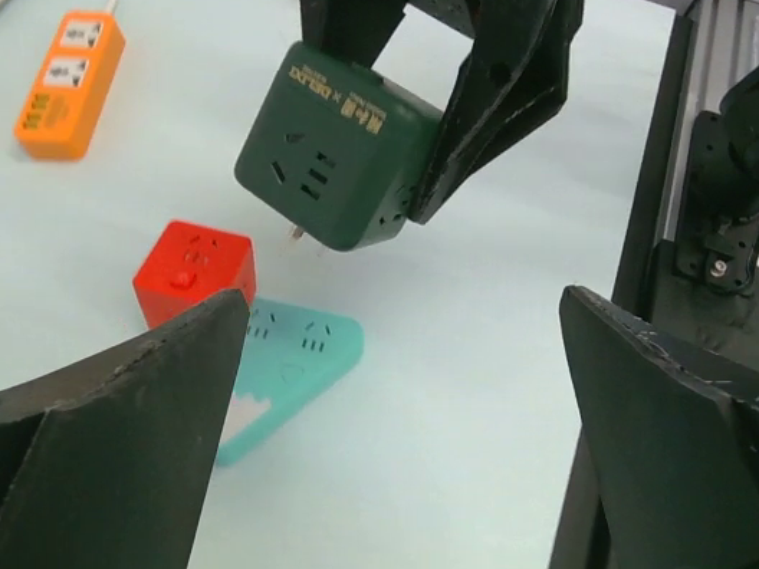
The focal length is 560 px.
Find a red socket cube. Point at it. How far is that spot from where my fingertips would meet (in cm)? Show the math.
Where the fingertips would meet: pixel (400, 302), depth ≈ 14.9 cm
Red socket cube: pixel (196, 260), depth ≈ 36.3 cm
Ahead = object depth − fingertip depth = 36.3 − 14.9 = 21.4 cm
Right of the fingertips ≈ -13.5 cm
Down from the fingertips ≈ -0.1 cm
Total distance = √(ahead² + right² + down²) = √(21.4² + (-13.5)² + (-0.1)²) = 25.3 cm
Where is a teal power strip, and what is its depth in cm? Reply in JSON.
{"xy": [298, 349], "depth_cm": 39.9}
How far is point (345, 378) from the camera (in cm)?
42.5
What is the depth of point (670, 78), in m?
0.614
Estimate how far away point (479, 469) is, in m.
0.402
